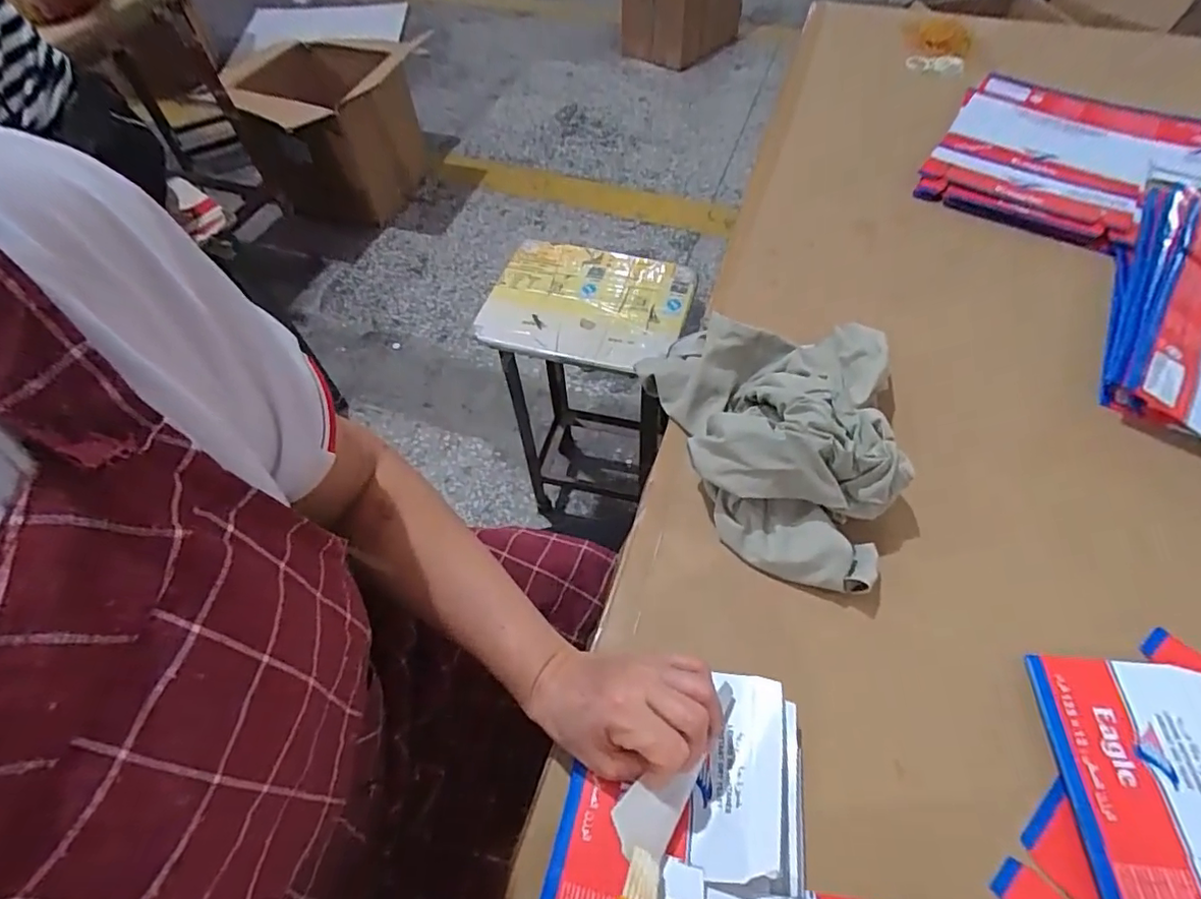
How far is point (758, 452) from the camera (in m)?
0.445
